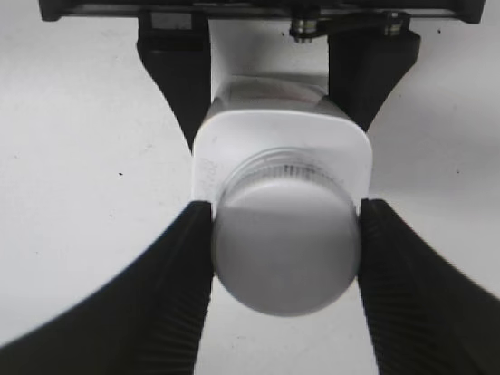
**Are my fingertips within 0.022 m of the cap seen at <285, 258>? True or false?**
true

